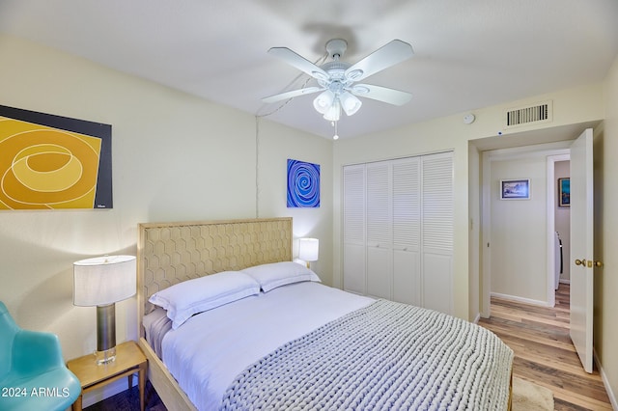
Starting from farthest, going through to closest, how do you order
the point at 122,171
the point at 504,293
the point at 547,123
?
the point at 504,293 → the point at 547,123 → the point at 122,171

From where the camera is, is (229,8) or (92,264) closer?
(229,8)

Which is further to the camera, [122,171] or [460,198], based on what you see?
[460,198]

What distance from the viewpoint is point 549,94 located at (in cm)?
241

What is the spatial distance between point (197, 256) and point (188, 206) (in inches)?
18.3

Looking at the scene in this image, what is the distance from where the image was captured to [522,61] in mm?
1879

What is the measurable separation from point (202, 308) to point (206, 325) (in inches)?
8.7

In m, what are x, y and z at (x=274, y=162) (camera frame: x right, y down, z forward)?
(-0.42, -0.53, 3.26)

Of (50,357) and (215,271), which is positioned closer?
(50,357)

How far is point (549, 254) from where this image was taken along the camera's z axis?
3.70 metres

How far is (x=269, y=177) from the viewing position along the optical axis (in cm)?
319

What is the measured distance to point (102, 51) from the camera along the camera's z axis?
5.88 feet

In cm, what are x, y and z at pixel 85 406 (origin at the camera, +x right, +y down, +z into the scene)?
(-160, 144, 189)

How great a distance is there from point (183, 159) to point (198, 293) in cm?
122

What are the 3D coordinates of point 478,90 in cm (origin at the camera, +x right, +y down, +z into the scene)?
(149, -102, 233)

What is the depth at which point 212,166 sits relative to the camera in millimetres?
2650

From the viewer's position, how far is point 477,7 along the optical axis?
54.1 inches

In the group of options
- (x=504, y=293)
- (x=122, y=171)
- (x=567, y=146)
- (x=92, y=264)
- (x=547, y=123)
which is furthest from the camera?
(x=504, y=293)

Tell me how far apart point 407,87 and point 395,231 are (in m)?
1.86

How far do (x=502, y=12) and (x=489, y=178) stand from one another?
2558mm

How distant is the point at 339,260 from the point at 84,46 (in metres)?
3.59

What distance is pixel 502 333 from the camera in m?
3.04

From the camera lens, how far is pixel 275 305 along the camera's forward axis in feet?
6.88
